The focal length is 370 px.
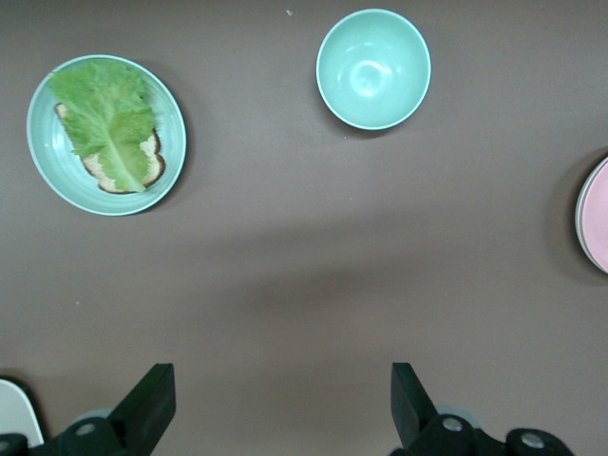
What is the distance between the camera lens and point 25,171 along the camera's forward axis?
49.5 cm

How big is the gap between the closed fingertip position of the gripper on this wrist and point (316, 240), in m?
0.355

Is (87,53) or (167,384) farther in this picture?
(87,53)

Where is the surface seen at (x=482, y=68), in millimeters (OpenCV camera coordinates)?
(230, -215, 480)

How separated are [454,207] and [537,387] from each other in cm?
31.0

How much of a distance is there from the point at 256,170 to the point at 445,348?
1.236 feet

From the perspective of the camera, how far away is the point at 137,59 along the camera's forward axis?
473 mm

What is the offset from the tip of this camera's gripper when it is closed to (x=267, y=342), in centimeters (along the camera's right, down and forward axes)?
(-4.8, 9.9, 37.4)

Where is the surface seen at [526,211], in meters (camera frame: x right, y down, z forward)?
(0.307, -0.029, 0.511)

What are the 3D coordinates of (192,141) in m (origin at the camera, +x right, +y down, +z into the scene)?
(-0.153, -0.122, 0.491)

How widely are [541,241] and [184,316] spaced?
522 millimetres

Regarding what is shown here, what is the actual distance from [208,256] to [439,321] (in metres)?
0.346

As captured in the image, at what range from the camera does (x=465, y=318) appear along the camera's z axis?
21.10 inches

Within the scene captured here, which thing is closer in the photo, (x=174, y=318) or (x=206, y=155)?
(x=206, y=155)

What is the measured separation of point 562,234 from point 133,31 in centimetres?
64.2

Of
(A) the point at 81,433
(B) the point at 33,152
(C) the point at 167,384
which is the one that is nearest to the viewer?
(A) the point at 81,433

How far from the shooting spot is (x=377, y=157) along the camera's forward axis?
1.633ft

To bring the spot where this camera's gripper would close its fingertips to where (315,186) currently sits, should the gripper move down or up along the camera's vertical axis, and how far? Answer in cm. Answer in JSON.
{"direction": "up", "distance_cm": 12.4}

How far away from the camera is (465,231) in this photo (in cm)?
51.5

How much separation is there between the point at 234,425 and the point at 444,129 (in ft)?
1.736

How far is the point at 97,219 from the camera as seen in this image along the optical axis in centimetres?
50.8

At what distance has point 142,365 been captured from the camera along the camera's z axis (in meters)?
0.543

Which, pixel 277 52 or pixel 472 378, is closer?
pixel 277 52

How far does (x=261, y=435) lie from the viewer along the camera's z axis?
22.19 inches

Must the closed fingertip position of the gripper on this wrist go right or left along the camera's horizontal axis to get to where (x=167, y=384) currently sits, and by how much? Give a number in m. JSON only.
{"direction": "left", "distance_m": 0.044}

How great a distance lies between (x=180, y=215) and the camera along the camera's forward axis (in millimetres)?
508

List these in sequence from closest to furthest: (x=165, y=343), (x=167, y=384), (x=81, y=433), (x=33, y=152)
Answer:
(x=81, y=433), (x=167, y=384), (x=33, y=152), (x=165, y=343)
